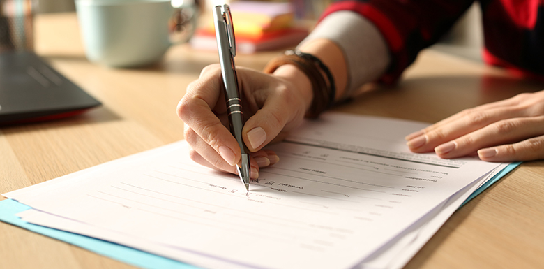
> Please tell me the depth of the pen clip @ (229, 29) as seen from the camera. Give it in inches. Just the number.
16.7
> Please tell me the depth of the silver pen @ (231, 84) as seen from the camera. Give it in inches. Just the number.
16.0
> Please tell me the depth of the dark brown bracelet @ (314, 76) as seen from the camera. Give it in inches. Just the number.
19.9
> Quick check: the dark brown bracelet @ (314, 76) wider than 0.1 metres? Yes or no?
No.
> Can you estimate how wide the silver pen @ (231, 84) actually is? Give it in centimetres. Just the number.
0.8
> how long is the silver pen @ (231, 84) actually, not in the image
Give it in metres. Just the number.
0.125
